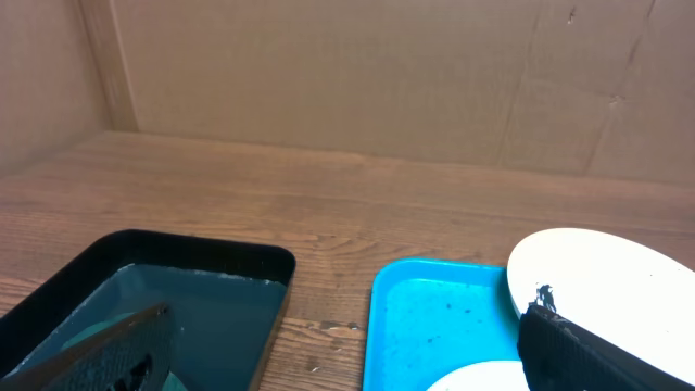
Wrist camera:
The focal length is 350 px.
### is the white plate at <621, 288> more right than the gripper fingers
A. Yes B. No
A

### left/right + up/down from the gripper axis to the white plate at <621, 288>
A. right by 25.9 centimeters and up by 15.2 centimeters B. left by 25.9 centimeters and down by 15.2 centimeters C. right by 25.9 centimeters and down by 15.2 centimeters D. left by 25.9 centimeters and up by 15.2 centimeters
C

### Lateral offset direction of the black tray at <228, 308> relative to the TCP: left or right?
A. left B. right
A

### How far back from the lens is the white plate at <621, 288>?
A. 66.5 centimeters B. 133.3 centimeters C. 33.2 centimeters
C

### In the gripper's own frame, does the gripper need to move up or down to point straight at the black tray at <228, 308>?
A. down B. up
A

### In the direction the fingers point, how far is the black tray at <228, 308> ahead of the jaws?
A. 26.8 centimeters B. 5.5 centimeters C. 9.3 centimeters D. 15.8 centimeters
D

